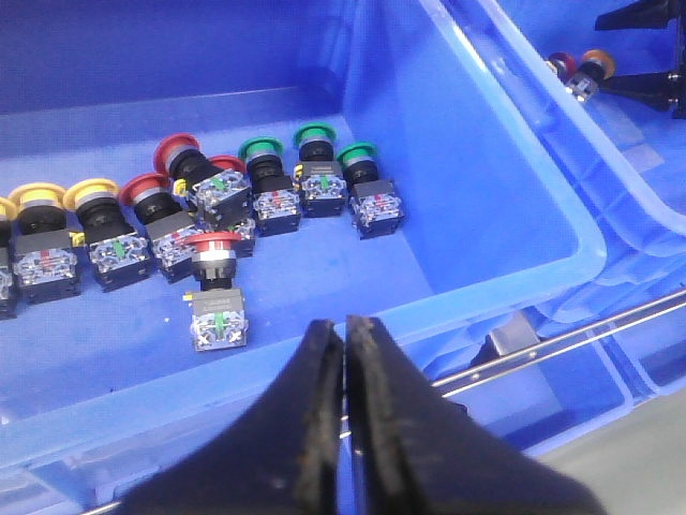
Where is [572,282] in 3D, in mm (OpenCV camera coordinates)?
(114, 24, 264)

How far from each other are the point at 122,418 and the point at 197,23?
0.335 metres

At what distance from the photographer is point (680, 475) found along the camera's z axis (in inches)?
48.57

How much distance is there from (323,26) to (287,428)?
1.483ft

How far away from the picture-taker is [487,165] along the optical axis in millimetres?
338

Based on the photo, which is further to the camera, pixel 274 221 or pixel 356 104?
pixel 356 104

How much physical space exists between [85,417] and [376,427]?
14.3 centimetres

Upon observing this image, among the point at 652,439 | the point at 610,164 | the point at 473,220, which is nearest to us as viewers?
the point at 610,164

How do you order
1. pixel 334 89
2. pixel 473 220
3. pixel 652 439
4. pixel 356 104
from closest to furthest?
pixel 473 220, pixel 356 104, pixel 334 89, pixel 652 439

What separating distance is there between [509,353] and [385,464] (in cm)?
35.1

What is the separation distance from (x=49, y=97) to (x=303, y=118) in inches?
8.44

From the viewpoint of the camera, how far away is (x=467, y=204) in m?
0.365

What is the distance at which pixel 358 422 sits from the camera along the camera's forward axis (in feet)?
0.349

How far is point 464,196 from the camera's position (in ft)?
1.199

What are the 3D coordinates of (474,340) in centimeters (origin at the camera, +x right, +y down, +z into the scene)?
(7.7, 6.3, 31.3)

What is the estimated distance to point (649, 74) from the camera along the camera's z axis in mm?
578

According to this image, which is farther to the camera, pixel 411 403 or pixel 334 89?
pixel 334 89

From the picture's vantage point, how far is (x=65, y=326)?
35.6 centimetres

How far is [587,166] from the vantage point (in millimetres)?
335

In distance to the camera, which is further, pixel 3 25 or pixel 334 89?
pixel 334 89

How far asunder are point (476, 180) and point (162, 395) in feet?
0.787

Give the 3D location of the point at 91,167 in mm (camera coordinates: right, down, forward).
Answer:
(-203, -53, 425)

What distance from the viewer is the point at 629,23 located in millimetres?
536
